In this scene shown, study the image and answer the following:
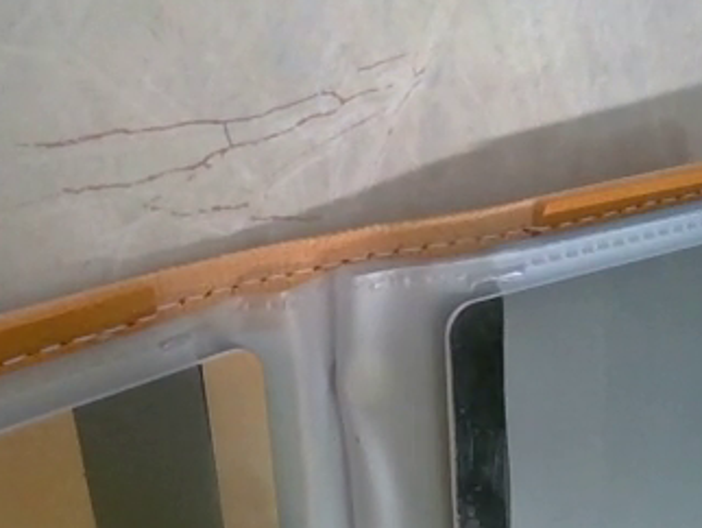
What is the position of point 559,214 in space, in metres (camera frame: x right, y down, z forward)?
(0.023, -0.005, 0.100)

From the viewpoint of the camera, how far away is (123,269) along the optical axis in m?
0.078

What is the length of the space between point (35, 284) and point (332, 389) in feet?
0.108

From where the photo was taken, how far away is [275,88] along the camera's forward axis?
0.274ft

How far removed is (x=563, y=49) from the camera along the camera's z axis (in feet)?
0.342

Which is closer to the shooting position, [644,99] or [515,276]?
[515,276]

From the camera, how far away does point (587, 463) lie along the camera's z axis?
0.336ft

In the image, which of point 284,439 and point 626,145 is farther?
point 626,145

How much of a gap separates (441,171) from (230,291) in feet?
0.095

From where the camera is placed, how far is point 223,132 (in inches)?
3.20

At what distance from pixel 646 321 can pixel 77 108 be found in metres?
0.068

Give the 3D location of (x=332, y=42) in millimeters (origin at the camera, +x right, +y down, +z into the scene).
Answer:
(-2, -22, 86)

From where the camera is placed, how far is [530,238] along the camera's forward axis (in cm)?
9.7

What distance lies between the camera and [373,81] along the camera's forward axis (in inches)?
3.54

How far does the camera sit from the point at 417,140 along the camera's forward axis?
94 mm

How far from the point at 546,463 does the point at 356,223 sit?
3.6 cm

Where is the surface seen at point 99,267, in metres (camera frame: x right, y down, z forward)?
(-0.023, 0.000, 0.076)

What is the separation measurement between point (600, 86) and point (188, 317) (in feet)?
0.197

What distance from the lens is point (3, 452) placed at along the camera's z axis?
72mm

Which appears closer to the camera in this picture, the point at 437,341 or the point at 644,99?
the point at 437,341
